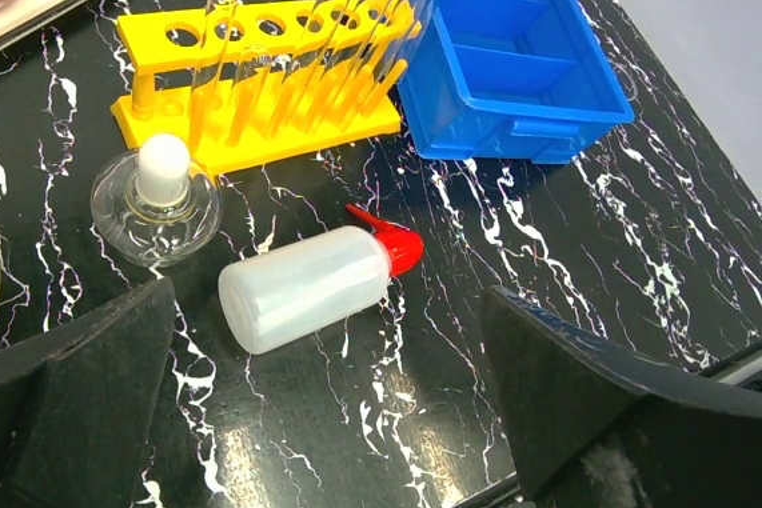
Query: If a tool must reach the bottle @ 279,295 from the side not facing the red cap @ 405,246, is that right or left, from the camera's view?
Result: Left
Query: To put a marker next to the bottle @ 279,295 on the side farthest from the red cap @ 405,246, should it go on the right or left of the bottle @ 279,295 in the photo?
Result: Left
